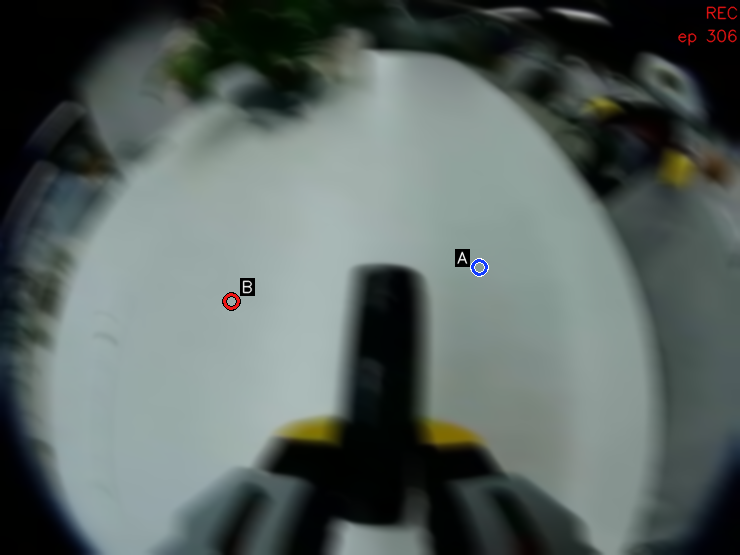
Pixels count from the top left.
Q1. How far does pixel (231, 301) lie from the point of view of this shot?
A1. 6.8in

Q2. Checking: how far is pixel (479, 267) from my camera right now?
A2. 7.2in

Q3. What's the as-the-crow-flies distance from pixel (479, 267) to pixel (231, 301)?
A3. 8.0in

